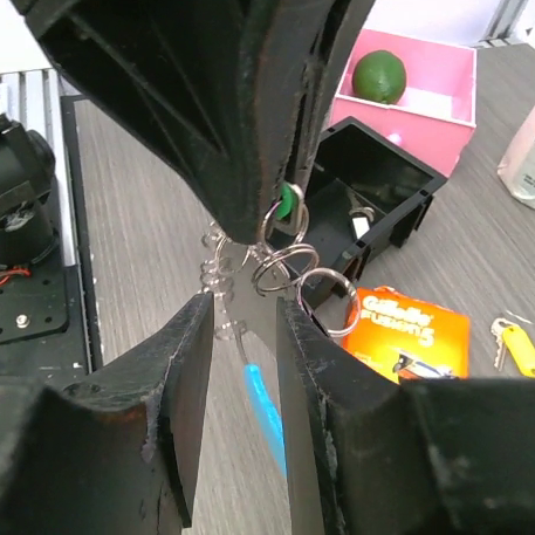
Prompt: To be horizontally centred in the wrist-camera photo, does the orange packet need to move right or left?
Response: left

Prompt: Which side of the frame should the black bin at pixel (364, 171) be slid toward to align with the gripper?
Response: left

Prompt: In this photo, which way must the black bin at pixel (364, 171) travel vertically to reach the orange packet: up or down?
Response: down

